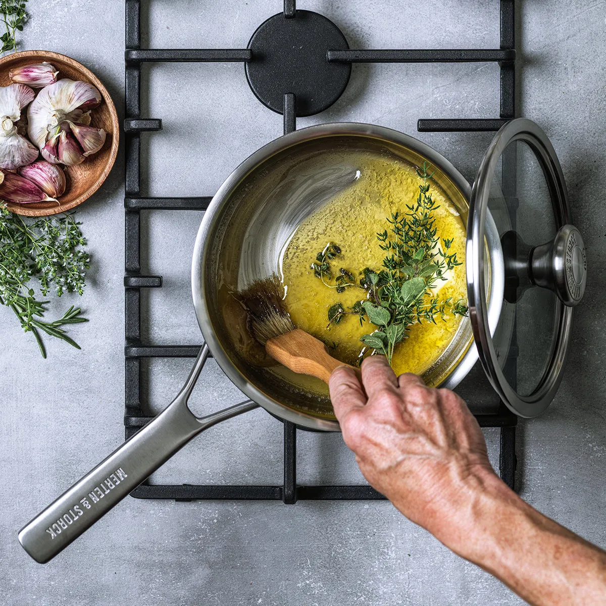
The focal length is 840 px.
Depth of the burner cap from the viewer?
Around 58.1 centimeters
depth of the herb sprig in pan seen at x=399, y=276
Around 55.7 centimeters
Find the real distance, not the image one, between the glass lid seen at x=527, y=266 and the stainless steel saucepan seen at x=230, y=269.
Around 19.6 centimeters
